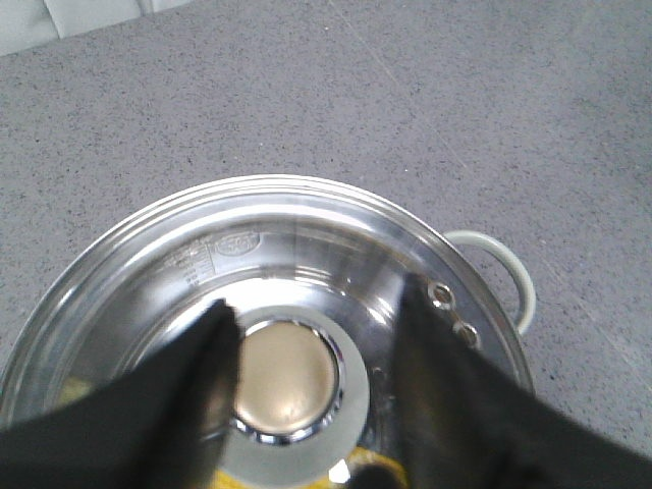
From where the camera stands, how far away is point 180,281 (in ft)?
0.969

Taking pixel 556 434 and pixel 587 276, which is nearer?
pixel 556 434

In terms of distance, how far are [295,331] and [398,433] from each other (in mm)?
73

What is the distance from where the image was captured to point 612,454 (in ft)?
0.214

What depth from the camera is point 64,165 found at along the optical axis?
1.428 feet

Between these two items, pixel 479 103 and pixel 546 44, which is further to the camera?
pixel 546 44

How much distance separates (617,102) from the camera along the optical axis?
53.1 centimetres

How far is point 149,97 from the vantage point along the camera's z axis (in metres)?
0.480

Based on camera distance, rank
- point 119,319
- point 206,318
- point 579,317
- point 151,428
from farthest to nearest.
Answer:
1. point 579,317
2. point 119,319
3. point 206,318
4. point 151,428

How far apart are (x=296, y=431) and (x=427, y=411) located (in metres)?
0.083

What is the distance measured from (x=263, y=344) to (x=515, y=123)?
41.5cm

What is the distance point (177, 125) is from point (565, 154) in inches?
14.69

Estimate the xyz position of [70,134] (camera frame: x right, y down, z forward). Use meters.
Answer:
(-0.229, -0.078, 0.451)

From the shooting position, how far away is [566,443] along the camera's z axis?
0.068 meters

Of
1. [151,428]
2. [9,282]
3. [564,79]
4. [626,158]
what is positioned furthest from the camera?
[564,79]

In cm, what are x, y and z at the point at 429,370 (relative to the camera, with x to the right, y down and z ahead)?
(2.1, 3.0, 10.2)

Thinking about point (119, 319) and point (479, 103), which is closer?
point (119, 319)

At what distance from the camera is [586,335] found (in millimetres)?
400

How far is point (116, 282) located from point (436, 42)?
438mm

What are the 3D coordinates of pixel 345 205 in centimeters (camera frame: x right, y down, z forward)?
(1.1, -0.9, 28.1)

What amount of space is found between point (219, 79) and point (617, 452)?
1.601 ft

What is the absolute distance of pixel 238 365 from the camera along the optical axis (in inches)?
4.65

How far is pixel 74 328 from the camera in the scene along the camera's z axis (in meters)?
0.244
